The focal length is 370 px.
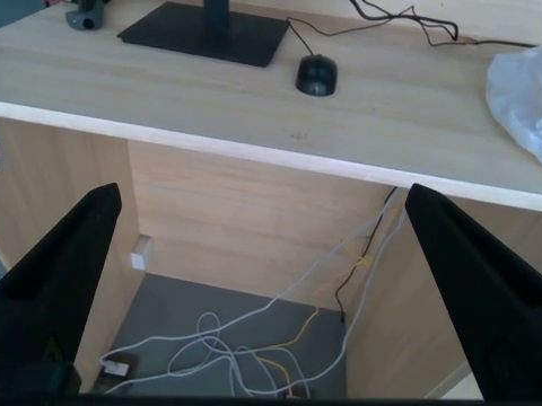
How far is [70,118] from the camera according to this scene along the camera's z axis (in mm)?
375

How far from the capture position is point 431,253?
0.122 m

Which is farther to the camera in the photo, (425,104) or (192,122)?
(425,104)

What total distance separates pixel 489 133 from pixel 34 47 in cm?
59.7

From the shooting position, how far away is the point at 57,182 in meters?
0.690

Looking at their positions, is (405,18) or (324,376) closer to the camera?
(405,18)

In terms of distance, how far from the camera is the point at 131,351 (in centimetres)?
115.2

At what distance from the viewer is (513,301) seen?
0.087m

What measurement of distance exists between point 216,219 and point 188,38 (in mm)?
625

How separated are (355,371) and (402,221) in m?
0.496

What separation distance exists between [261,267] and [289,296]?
0.169 metres

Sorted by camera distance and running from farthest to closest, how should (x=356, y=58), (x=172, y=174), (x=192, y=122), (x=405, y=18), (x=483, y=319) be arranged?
(x=172, y=174)
(x=405, y=18)
(x=356, y=58)
(x=192, y=122)
(x=483, y=319)

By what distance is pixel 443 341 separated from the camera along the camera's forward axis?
70.5 centimetres

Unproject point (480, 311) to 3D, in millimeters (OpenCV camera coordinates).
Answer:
(52, 27, 97)

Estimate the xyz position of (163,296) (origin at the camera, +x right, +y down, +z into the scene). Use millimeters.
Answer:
(-380, 332, 1287)

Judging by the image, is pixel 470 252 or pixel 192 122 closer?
pixel 470 252

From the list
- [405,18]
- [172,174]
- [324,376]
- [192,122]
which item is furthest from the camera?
[324,376]

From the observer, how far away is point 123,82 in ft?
1.445

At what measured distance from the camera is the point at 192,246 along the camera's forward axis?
119.6cm

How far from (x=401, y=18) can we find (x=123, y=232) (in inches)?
34.22

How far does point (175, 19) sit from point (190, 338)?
0.964 metres

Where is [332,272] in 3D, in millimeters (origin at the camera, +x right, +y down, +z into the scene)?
(195, 223, 1198)

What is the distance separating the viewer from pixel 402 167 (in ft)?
1.247
